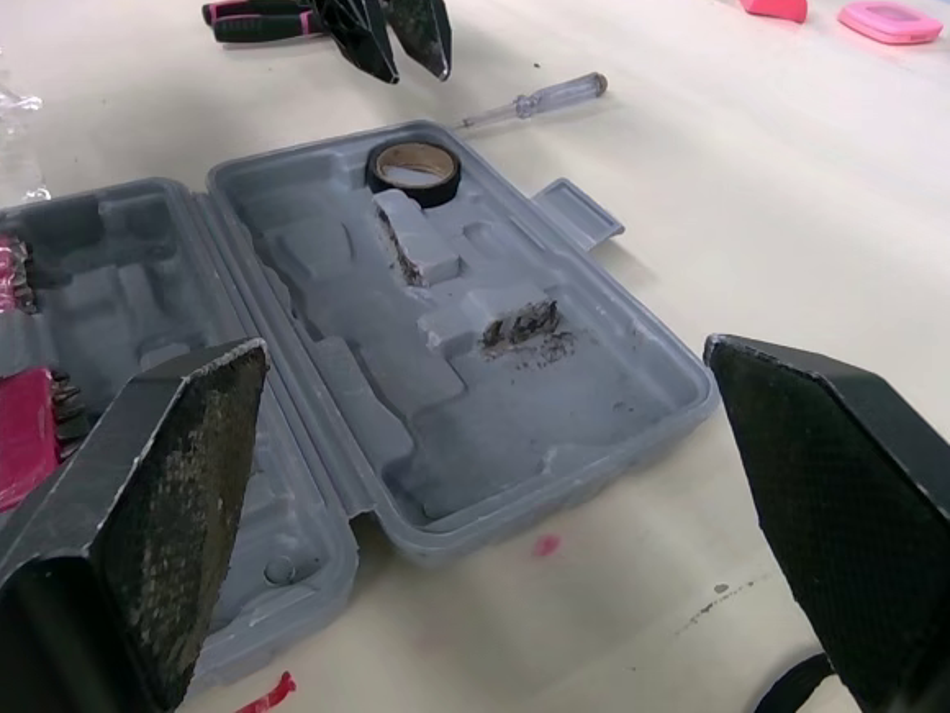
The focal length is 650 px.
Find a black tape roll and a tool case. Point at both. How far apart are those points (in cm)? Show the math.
Black tape roll: pixel (416, 156), depth ≈ 29.6 cm
Tool case: pixel (420, 422), depth ≈ 20.0 cm
Difference across the image ≈ 10.7 cm
Depth difference = 29.6 - 20.0 = 9.6 cm
Total distance = sqrt(difference across the image^2 + depth difference^2) = sqrt(10.7^2 + 9.6^2) = 14.4 cm
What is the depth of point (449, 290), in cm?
24.1
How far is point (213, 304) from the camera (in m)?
0.225
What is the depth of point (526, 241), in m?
0.261
